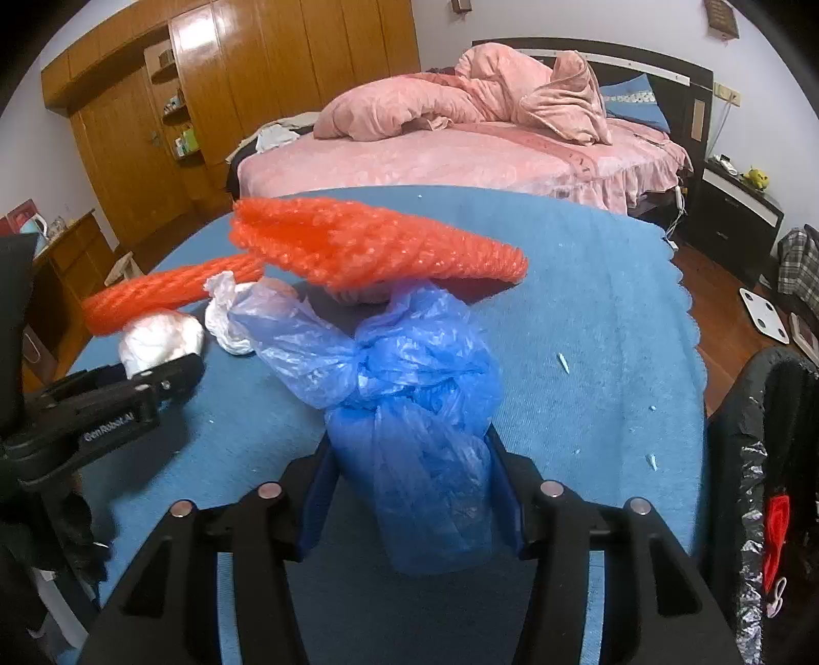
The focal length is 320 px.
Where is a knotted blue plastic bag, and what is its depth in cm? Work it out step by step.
Pixel: (408, 393)
Opposite edges: (332, 446), (485, 345)
Span in pixels = sqrt((485 - 332)^2 + (446 - 345)^2) = 183 px
Actual span ≈ 6.3 cm
Distance from the camera = focal length * actual span / span in pixels = 320 * 6.3 / 183 = 11.0 cm
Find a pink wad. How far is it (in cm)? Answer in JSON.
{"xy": [461, 97], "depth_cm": 80.5}
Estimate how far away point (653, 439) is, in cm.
10.7
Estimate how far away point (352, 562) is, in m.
0.10
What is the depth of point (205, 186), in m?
2.21
